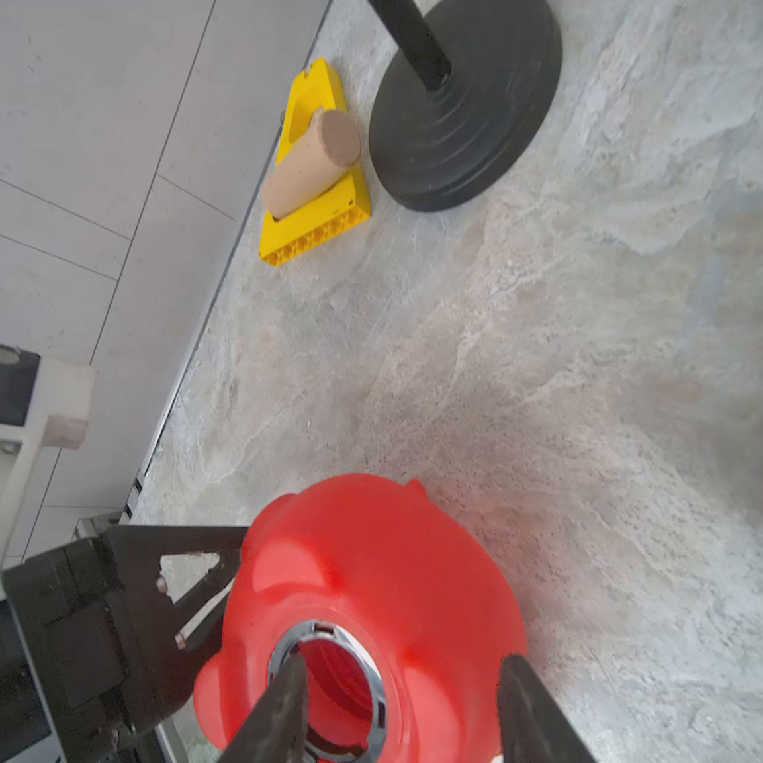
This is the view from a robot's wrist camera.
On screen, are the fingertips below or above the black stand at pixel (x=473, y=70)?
In the photo, the fingertips are below the black stand at pixel (x=473, y=70).
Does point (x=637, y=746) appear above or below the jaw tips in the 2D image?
In the 2D image, point (x=637, y=746) is below the jaw tips.
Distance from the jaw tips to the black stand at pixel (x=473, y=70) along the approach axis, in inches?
Looks like 9.2 inches.
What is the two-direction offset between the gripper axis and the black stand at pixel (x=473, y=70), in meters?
The gripper should go 0.036 meters right and 0.139 meters up.
